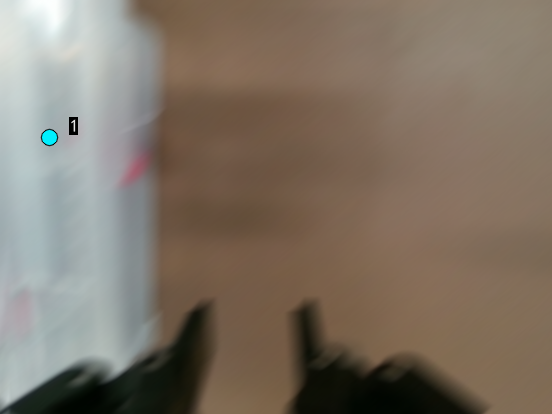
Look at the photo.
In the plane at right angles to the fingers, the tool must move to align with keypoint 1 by 11.2cm left and 7.6cm up.
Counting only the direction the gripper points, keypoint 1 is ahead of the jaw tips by 6.1cm.
